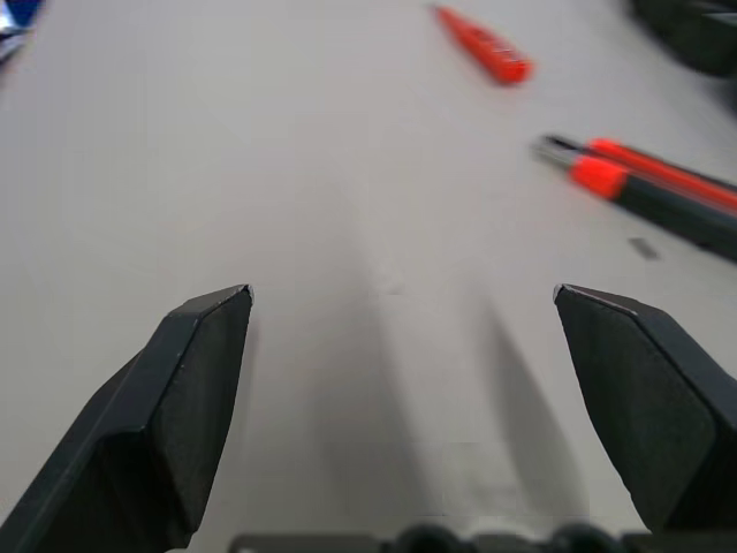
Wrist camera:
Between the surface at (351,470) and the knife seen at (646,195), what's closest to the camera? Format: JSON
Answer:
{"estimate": "surface at (351,470)"}
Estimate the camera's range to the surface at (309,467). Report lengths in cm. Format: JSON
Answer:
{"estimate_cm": 9.7}
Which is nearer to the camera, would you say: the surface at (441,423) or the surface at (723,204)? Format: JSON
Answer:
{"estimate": "surface at (441,423)"}
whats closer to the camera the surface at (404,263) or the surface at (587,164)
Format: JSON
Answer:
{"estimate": "surface at (404,263)"}
